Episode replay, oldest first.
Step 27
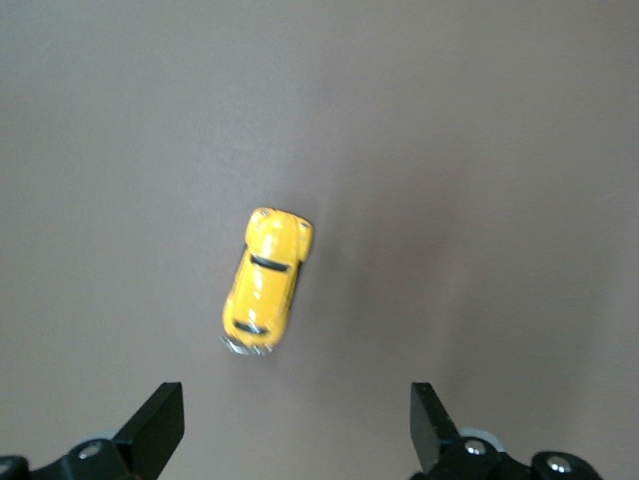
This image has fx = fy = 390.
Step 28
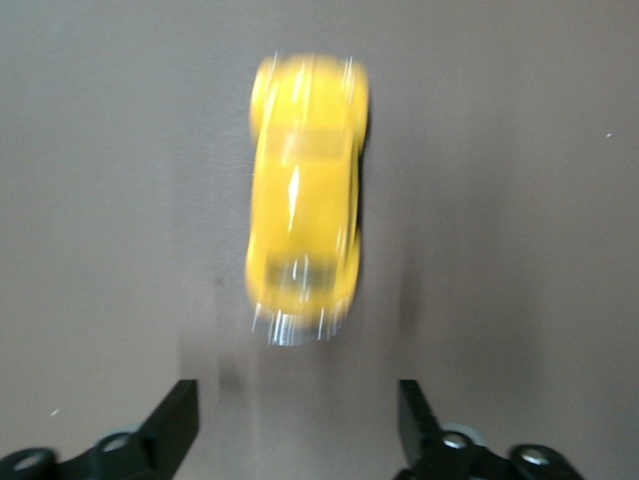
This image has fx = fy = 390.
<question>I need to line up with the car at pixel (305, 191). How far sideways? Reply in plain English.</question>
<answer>0.4 centimeters to the right to line up with the car at pixel (305, 191).</answer>
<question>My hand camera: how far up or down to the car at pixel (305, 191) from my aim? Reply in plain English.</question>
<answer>8.3 centimeters up.</answer>
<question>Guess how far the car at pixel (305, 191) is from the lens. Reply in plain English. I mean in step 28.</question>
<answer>Its depth is about 14.1 centimeters.</answer>
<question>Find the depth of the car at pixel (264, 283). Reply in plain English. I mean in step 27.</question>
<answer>Estimated at 27.7 centimeters.</answer>
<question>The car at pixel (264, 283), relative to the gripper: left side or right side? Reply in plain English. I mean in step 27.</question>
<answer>Left.</answer>
